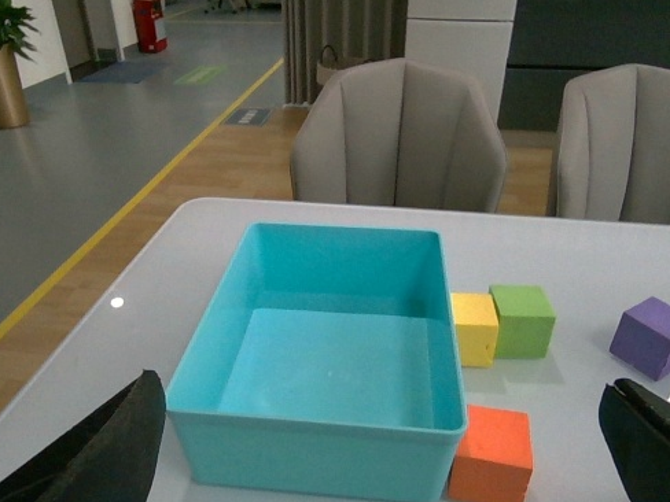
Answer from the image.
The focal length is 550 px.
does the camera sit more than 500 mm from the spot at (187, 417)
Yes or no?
no

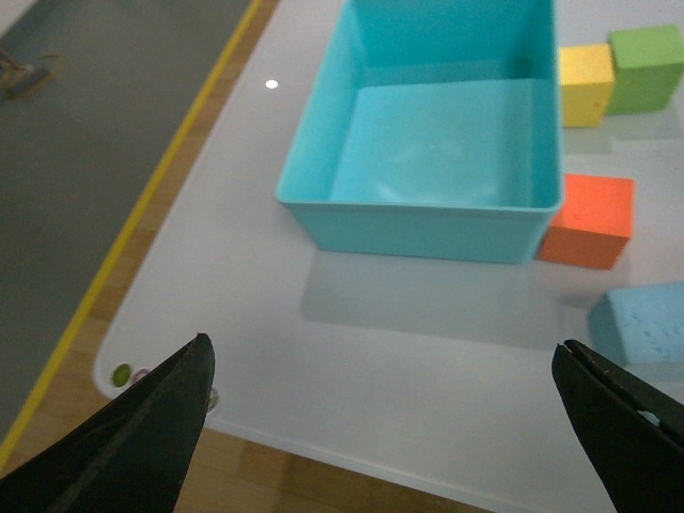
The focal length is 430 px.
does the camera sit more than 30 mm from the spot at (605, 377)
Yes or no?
yes

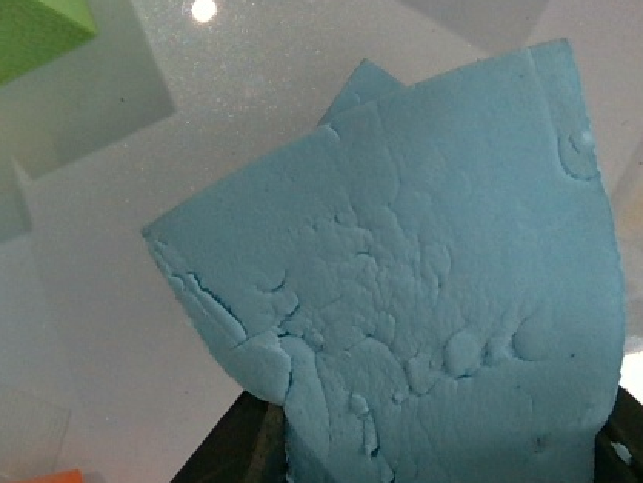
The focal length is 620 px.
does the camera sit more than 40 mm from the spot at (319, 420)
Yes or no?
yes

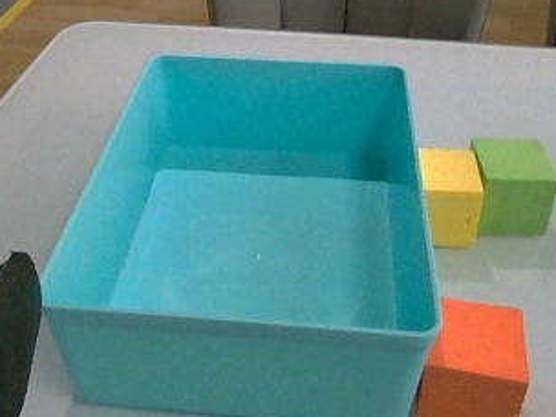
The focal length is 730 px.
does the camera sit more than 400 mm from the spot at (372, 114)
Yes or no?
yes

